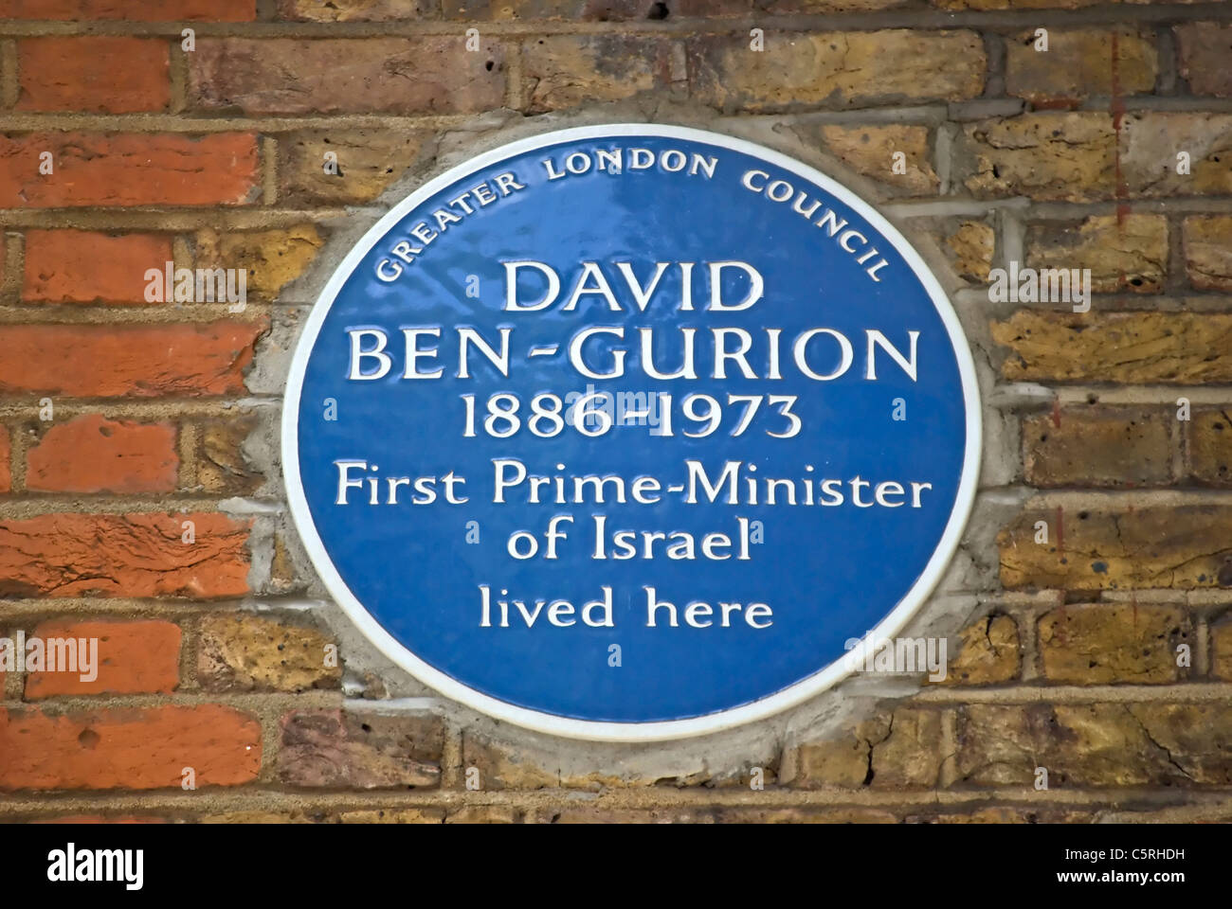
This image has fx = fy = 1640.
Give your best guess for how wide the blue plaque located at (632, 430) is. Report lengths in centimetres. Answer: 48.4 cm
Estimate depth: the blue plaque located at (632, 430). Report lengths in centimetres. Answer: 114.8 cm
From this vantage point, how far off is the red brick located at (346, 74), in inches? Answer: 46.4 in
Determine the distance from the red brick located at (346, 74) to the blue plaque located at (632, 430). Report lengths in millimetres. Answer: 331 mm
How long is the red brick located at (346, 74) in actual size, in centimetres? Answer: 22.7 cm
